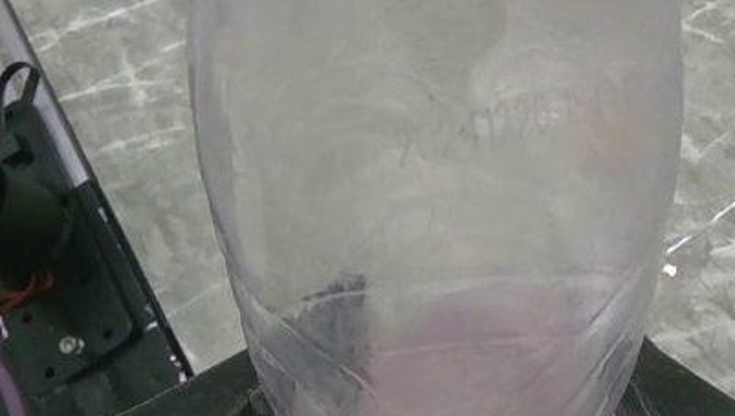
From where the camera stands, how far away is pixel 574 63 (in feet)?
0.251

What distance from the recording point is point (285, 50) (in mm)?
78

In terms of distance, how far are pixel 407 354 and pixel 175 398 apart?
3.3 centimetres

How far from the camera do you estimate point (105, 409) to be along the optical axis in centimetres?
49.1

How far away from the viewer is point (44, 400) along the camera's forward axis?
0.500 m

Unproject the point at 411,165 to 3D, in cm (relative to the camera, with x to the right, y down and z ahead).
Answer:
(0.4, -0.4, 7.5)

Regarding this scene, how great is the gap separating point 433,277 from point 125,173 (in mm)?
502

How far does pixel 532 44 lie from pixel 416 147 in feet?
0.050

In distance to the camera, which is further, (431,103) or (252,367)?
(252,367)

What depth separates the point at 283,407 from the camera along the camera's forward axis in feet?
0.319

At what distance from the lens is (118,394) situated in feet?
1.614

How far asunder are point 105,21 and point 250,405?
1.829ft

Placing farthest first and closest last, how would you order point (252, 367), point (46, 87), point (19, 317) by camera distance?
point (46, 87)
point (19, 317)
point (252, 367)

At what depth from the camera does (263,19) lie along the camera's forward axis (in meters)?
0.079

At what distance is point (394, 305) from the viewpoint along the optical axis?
2.96 inches

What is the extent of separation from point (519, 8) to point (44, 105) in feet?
1.837

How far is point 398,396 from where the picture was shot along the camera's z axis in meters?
0.077

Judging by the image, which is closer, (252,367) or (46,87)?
(252,367)

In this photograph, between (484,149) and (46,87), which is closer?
(484,149)

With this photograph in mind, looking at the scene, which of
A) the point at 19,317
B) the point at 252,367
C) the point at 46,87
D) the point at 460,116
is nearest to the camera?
the point at 460,116

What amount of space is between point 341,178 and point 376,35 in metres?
0.014

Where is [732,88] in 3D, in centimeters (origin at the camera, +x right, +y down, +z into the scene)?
(21.5, -7.1, 44.1)

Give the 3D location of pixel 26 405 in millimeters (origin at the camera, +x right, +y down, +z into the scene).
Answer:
(-196, 116, 502)
